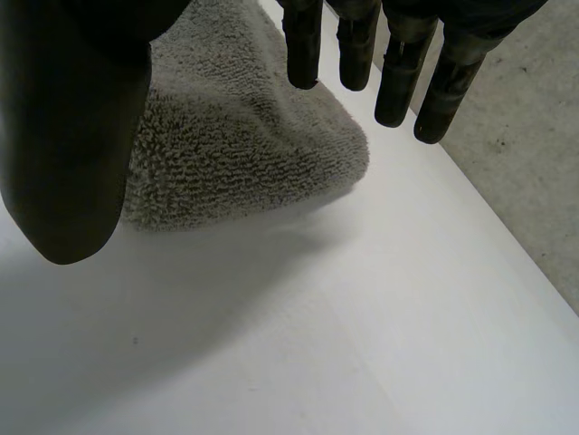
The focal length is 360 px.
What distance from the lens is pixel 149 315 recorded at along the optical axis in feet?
0.43

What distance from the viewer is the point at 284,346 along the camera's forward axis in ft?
0.52

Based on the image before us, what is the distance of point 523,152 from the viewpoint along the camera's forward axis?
1.915 ft

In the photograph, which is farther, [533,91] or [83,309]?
[533,91]

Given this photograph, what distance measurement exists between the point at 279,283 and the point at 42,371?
10.3 centimetres

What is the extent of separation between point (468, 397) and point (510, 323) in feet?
0.50

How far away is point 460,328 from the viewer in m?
0.26

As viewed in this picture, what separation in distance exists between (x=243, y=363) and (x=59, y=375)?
6.4cm

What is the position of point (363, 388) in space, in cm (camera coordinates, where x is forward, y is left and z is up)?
(17.2, -3.7, -8.4)

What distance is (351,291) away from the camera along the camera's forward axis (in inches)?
8.28

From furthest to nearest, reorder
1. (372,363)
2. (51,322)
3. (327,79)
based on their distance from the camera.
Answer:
(327,79)
(372,363)
(51,322)

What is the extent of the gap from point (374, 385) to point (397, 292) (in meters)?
0.08

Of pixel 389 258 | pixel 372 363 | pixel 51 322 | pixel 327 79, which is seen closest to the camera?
pixel 51 322

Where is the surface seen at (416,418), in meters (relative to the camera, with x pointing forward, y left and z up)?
(0.183, -0.067, -0.105)

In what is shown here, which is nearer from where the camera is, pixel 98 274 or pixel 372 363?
pixel 98 274

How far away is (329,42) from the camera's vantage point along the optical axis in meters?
0.57

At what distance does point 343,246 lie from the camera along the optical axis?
234 mm

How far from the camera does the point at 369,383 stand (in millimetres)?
176

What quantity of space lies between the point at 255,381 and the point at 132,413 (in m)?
0.05

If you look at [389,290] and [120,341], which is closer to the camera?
[120,341]

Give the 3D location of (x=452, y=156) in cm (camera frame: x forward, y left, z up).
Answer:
(64.9, -30.5, 10.6)

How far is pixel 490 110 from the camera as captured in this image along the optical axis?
60.3 cm

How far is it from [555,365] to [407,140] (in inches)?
12.57
